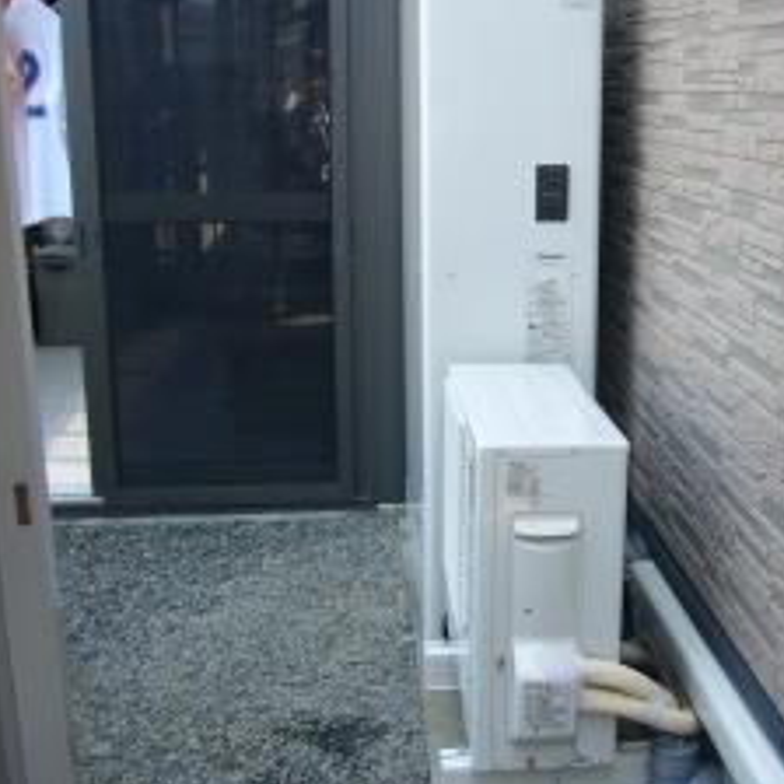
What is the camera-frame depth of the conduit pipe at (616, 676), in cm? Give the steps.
Opposite edges: (580, 671), (661, 687)
Physical span across the view ≈ 16.9 cm
Span in pixels = √((661 - 580)² + (687 - 671)²) = 83 px
Focal length ≈ 1270 px
Distance from the camera = focal length · physical span / span in pixels = 1270 · 16.9 / 83 = 258.6 cm
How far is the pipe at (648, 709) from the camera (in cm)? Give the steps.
Opposite edges: (580, 700), (700, 725)
Physical span across the view ≈ 25.1 cm
Span in pixels = √((700 - 580)² + (725 - 700)²) = 123 px
Distance from the camera = focal length · physical span / span in pixels = 1270 · 25.1 / 123 = 259.2 cm
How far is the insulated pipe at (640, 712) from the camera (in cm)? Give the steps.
Opposite edges: (580, 700), (700, 725)
Physical span across the view ≈ 25.1 cm
Span in pixels = √((700 - 580)² + (725 - 700)²) = 123 px
Distance from the camera = focal length · physical span / span in pixels = 1270 · 25.1 / 123 = 259.2 cm
